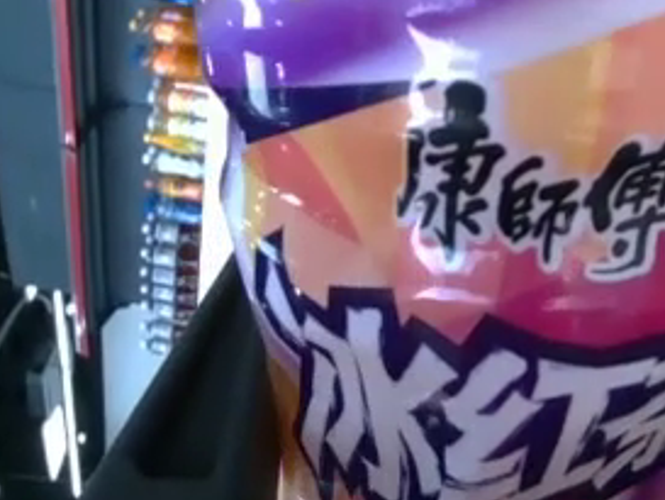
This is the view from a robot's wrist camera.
I want to know how far the spot at (627, 164) is from the spot at (639, 423). Report lengths in cm.
2.8
Could you tell me how far apart the spot at (541, 340) and the spot at (437, 342) really are? Report lengths in cm.
0.9
Let me know how far beyond the spot at (615, 354) the spot at (183, 406) sits along the viewing direction. Report lengths in cm.
2.3
Estimate the distance between the camera and the spot at (373, 313). Report lengths in cm.
7.1
I'd like the distance from the camera to the spot at (627, 164). Report lengths in cm.
6.0
